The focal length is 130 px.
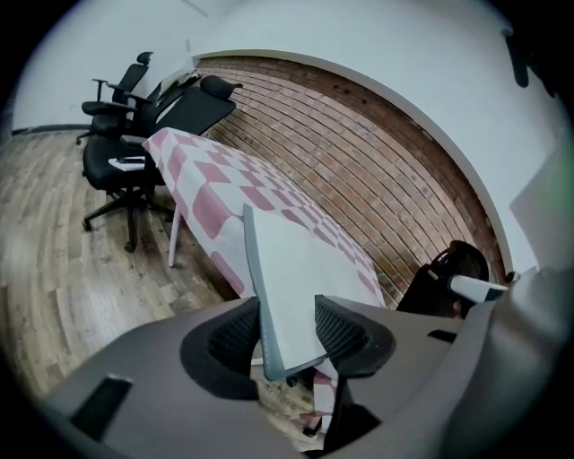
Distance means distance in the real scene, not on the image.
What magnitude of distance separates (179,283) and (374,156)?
1.27m

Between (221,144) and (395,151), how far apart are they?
798mm

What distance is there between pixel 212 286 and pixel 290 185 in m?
0.78

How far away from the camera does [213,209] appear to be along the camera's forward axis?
0.20 m

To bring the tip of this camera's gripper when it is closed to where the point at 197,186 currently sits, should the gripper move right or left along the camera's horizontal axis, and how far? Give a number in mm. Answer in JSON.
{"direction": "left", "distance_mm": 163}

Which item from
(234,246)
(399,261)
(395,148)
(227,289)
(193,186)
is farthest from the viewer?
(227,289)

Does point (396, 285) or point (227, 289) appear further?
point (227, 289)

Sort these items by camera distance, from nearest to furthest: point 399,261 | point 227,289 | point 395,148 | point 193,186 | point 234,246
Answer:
point 234,246, point 193,186, point 395,148, point 399,261, point 227,289

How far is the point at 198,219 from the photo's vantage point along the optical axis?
21.3 cm

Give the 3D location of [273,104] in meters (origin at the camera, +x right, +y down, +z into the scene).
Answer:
(-0.077, -0.839, 0.708)

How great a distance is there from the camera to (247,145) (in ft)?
2.77

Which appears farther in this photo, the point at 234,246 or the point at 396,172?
the point at 396,172

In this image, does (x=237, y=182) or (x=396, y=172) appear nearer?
(x=237, y=182)

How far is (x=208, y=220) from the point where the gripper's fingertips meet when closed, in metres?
0.18

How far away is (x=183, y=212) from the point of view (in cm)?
23.0

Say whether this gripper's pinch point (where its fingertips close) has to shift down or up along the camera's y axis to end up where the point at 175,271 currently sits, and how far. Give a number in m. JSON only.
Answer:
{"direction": "down", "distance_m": 0.197}

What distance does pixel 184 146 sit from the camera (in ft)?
0.81

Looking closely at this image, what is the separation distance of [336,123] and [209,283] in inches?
47.75

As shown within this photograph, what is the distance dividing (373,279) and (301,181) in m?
0.60

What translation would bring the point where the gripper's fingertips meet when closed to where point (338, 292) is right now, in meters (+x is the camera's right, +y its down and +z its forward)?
(0.059, 0.026, 0.047)

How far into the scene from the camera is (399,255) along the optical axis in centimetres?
58.3

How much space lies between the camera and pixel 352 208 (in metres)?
0.65

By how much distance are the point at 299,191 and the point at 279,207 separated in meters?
0.38

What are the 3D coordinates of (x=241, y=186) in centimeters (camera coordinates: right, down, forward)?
(-9.9, -9.9, 28.8)

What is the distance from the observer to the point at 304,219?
398 millimetres

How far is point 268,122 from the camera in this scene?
749 mm

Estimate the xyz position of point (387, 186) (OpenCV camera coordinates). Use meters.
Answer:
(0.504, -0.214, 0.559)
